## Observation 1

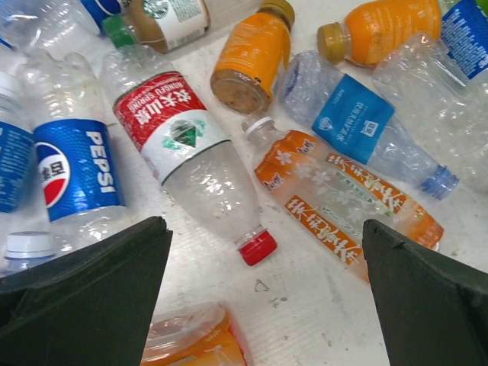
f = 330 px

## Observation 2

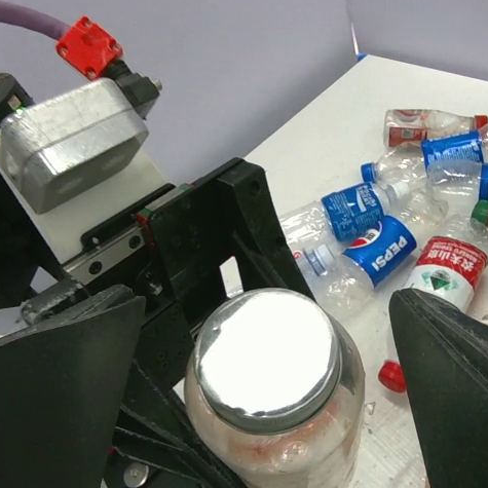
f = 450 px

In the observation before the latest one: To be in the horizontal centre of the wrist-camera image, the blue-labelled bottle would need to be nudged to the right.
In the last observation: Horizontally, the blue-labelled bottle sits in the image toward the right.
